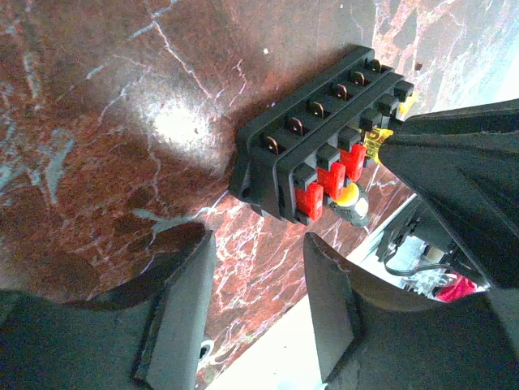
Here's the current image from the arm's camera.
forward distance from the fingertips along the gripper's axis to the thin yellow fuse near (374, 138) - 3.2 centimeters
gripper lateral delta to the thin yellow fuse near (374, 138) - 5.9 centimeters right
